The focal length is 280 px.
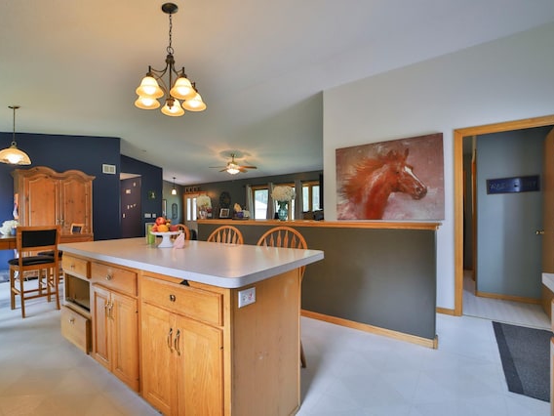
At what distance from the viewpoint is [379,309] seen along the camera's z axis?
2568mm

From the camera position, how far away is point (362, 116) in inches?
144

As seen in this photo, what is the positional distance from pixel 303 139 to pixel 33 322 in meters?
5.04

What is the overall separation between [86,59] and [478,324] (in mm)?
4931

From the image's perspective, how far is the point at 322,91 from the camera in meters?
3.95

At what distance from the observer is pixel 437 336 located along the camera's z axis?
96.7 inches

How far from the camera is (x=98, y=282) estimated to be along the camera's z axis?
5.81 ft

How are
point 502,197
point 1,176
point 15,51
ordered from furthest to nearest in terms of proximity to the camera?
1. point 1,176
2. point 502,197
3. point 15,51

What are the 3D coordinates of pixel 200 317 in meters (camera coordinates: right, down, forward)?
(-0.34, 0.48, 1.19)

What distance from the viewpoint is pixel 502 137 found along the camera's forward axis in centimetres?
371

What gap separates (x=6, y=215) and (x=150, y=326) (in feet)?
18.7

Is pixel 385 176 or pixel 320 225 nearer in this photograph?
pixel 320 225

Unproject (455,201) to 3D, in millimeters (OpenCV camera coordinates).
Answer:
(1963, -69, 3144)

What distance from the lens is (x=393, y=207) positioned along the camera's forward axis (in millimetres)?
3432

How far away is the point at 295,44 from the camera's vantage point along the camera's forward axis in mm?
2906

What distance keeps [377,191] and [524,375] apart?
210 centimetres

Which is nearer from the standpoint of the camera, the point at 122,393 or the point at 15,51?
the point at 122,393

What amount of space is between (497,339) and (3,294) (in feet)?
18.9

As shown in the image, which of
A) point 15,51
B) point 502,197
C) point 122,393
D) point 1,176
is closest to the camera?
point 122,393

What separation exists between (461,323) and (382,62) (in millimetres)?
3002

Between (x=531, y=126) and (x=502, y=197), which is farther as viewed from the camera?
(x=502, y=197)

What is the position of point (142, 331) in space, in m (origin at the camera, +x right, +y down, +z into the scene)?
(-0.73, 0.67, 1.46)

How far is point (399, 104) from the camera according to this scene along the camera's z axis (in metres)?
3.43
